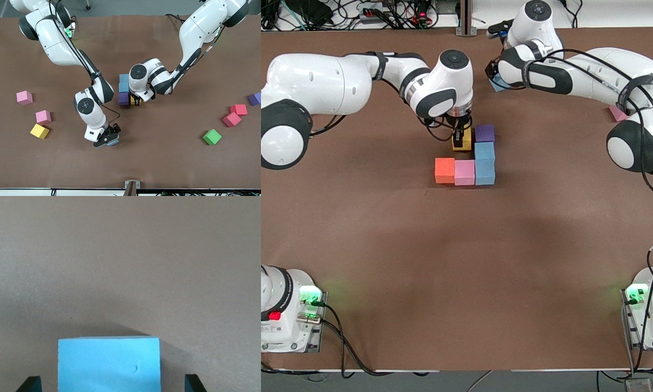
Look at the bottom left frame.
From the end effector fingertips to the light blue block @ (110, 387) it is 3 cm.
